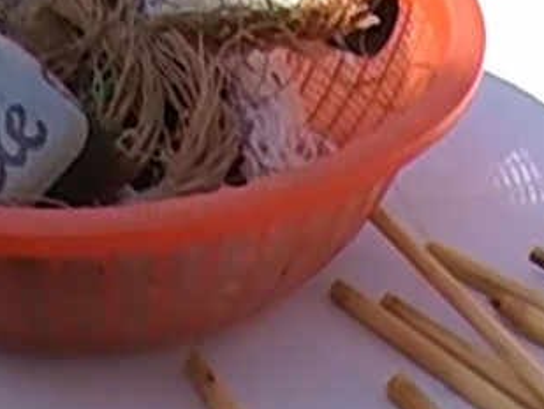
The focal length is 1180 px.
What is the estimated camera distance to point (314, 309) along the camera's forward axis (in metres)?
0.420

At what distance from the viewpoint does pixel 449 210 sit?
467mm

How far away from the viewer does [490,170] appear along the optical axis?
0.487 meters

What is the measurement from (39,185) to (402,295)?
5.85 inches

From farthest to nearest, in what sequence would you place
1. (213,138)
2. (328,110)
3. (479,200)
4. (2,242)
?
(479,200), (328,110), (213,138), (2,242)

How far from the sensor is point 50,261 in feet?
1.036

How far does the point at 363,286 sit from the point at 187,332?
0.070 metres

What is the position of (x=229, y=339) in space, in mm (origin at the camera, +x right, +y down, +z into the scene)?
(-15, 46, 405)

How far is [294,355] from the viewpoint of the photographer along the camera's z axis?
0.409 meters

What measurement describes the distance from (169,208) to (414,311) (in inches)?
5.27

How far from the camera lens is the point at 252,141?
0.403 meters

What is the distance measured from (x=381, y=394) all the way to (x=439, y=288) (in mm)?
46

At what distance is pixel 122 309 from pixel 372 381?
0.095 m

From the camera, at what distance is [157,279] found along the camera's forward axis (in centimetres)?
34.1

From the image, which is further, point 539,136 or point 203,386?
point 539,136

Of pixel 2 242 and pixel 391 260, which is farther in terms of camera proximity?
pixel 391 260

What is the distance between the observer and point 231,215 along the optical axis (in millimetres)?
328

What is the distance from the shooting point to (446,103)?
0.361 meters

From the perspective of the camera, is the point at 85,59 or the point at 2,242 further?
the point at 85,59

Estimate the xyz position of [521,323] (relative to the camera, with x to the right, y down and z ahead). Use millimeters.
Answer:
(85, 41, 411)

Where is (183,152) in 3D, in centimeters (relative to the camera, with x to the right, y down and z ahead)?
(-2.7, -1.6, 35.5)

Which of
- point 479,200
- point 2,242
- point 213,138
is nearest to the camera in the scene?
point 2,242

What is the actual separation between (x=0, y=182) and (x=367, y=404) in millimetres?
145
